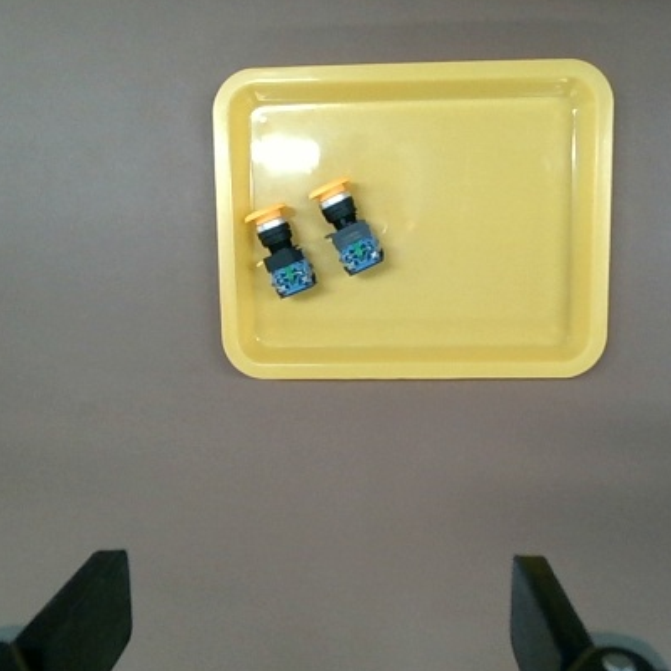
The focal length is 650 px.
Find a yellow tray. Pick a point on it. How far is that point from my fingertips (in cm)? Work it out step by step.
Where the fingertips would meet: pixel (327, 569), depth ≈ 16.4 cm
Yellow tray: pixel (502, 297), depth ≈ 58.3 cm
Ahead = object depth - fingertip depth = 58.3 - 16.4 = 41.9 cm
Right of the fingertips ≈ 12.9 cm
Down from the fingertips ≈ -9.1 cm
Total distance = √(ahead² + right² + down²) = √(41.9² + 12.9² + (-9.1)²) = 44.8 cm
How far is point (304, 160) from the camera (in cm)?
57.8
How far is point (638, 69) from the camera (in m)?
0.550
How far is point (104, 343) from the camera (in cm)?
60.9
